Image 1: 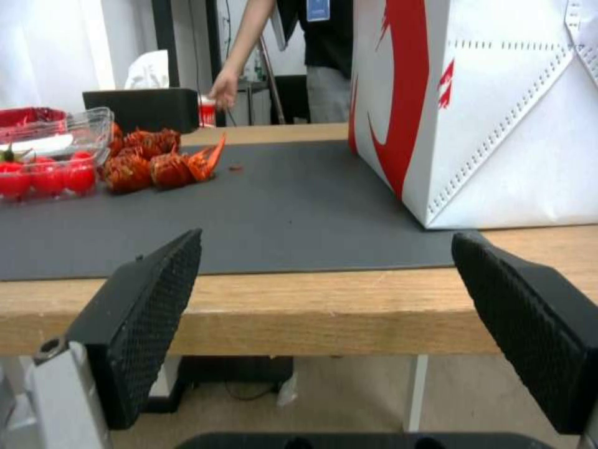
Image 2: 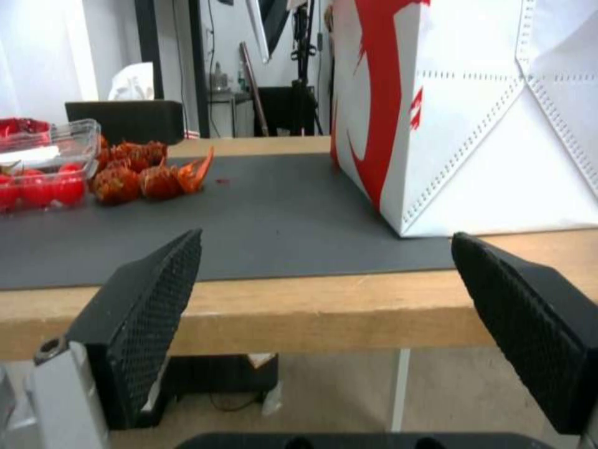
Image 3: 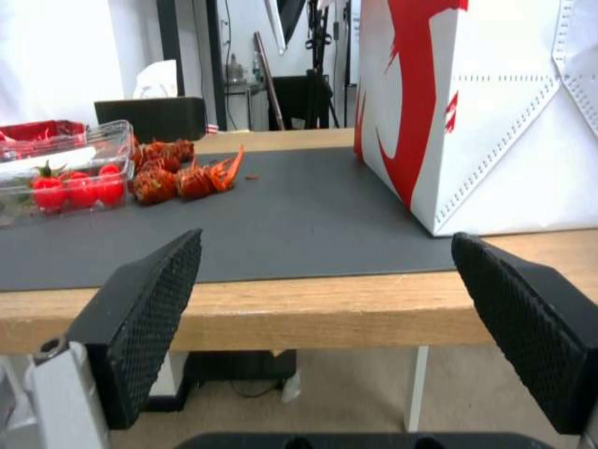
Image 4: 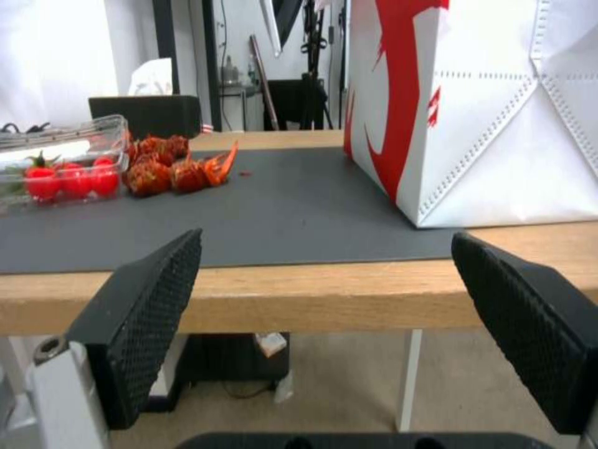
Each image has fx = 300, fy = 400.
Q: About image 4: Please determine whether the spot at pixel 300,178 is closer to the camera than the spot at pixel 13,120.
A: Yes.
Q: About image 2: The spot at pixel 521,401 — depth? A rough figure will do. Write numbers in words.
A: One hundred sixteen centimetres.
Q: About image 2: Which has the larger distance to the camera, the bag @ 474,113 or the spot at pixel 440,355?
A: The spot at pixel 440,355.
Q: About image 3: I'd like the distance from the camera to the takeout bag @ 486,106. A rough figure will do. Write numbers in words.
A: Twenty-three centimetres.
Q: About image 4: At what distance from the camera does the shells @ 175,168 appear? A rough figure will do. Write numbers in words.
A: Thirty-five centimetres.
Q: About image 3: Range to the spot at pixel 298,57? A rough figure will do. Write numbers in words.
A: Two hundred seventy-four centimetres.
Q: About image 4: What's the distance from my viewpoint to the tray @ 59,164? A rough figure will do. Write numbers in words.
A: Thirty-six centimetres.
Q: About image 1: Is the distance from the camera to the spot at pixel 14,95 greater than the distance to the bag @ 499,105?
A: Yes.
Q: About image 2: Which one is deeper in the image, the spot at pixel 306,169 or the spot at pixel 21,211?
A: The spot at pixel 306,169.
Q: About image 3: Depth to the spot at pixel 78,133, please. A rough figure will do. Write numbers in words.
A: Fifty-three centimetres.
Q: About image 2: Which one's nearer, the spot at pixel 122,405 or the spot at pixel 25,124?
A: The spot at pixel 122,405.
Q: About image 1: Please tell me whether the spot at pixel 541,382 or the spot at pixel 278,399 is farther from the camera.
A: The spot at pixel 278,399.
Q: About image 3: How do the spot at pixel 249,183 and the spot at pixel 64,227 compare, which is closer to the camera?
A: The spot at pixel 64,227.
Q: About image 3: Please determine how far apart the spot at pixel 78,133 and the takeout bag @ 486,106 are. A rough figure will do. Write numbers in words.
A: Sixty-two centimetres.
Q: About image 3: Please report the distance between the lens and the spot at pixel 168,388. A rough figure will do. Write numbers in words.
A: One hundred twelve centimetres.
